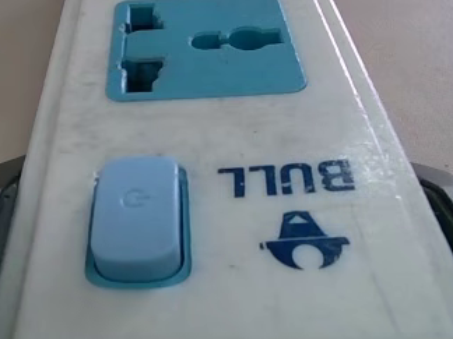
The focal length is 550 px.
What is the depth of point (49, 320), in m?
0.060
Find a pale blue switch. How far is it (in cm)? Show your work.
Pixel: (136, 235)
Endpoints: (92, 219), (181, 219)
Size in the image = 181 - 92 = 89 px
Real size: about 1.0 cm
Depth = focal length * real size / size in the image = 550 * 1.0 / 89 = 6.2 cm
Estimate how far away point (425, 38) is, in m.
0.153
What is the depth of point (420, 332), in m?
0.057
